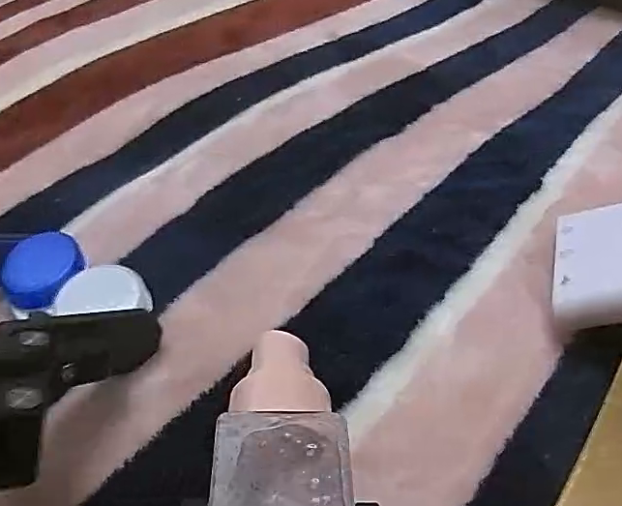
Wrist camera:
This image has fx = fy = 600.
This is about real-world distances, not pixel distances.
How far are the point at (484,48) and the point at (284,447) from each other? Roughly is fine. Tell me briefly.
About 0.32 m apart.
Depth estimate for the pink cap at (281,380), please. Roughly is fine. Tell me briefly.
Roughly 0.13 m from the viewpoint.
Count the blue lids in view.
One blue lid.
Taking depth into account, what's the distance between the pink cap at (281,380) and the spot at (611,463)? Roughly is fine. Answer in a sentence.
That's roughly 0.08 m.
Is the camera more than 0.2 m away from the spot at (611,463)? Write 1 for yes and 0 for no.
0
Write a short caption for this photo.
Household items on a striped fabric
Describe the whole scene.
A soft fabric with wavy pink, navy, cream and rust-red stripes fills most of the view. A clear bottle with a pink top stands at the bottom, with a blue lid, a white round item and a black mechanical part to its left. A white boxy object sits at the right edge, above a yellowish surface in the corner.
